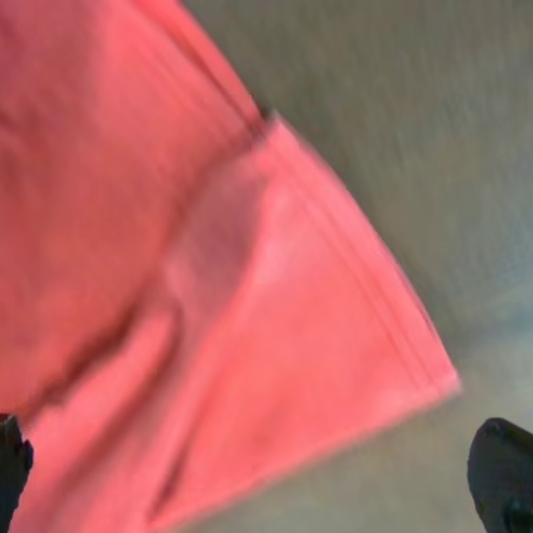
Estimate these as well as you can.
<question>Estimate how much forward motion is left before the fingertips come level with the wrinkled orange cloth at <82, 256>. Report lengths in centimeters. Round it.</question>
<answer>Approx. 14 cm.</answer>
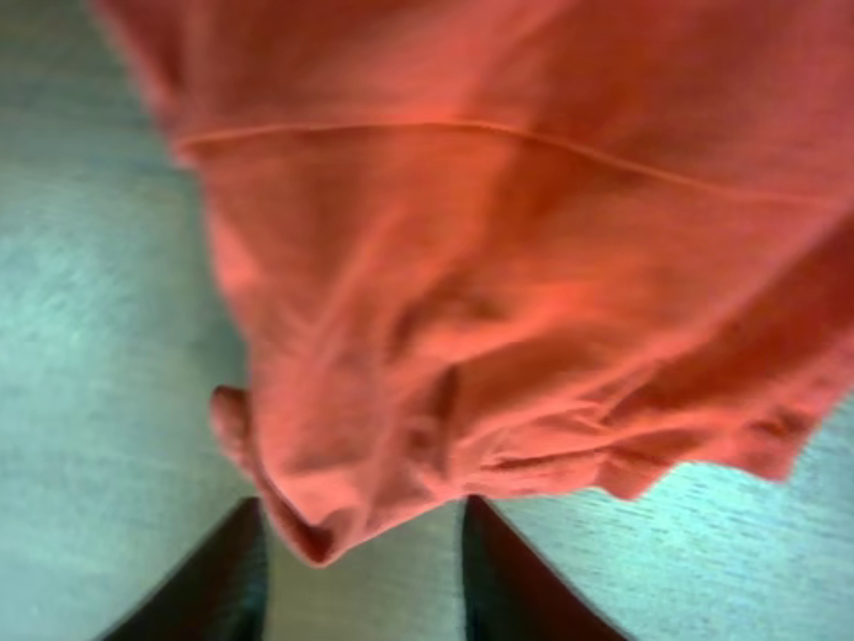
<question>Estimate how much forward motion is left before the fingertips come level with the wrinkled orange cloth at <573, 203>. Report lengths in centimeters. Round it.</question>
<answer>Approx. 4 cm.</answer>
